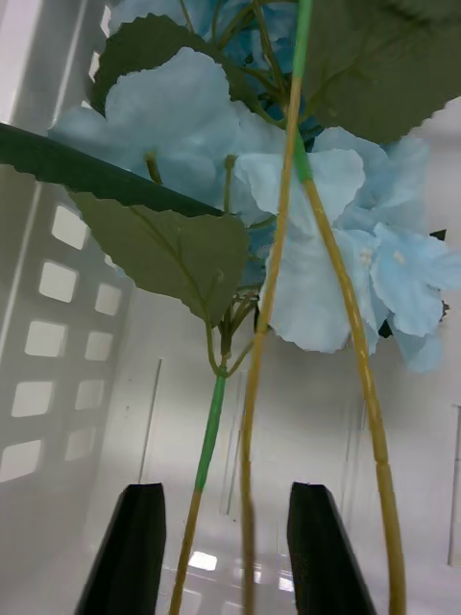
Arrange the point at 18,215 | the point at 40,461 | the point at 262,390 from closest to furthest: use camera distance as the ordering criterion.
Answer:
the point at 18,215 < the point at 40,461 < the point at 262,390

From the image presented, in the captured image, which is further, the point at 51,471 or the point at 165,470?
the point at 165,470

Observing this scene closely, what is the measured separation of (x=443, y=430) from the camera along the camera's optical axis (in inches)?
7.37

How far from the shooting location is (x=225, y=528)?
19.8 centimetres

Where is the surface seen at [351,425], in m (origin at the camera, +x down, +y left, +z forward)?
(0.061, -0.065, 0.196)

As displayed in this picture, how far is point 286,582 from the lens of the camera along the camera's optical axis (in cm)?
18.7

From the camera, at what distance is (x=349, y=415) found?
19.7 cm

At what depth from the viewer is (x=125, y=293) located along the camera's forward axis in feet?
0.736

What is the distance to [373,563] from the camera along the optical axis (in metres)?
0.184

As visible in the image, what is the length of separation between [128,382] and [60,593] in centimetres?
10.1

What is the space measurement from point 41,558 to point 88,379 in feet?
0.286

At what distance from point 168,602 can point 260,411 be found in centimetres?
10.5

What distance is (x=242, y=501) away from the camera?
0.651 ft

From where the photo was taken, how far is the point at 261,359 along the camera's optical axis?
8.10 inches

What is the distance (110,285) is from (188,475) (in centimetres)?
11.3

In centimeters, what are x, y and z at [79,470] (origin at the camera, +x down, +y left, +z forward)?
(8.9, 8.2, 20.5)

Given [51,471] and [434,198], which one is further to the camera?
[434,198]

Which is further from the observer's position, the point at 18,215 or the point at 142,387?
the point at 142,387

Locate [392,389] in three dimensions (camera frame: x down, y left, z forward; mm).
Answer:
(43, -85, 196)

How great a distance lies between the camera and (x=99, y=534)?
208mm

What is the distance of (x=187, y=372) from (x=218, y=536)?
8.8 centimetres

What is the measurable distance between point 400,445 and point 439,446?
18 millimetres

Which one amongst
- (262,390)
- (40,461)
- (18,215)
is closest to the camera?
(18,215)
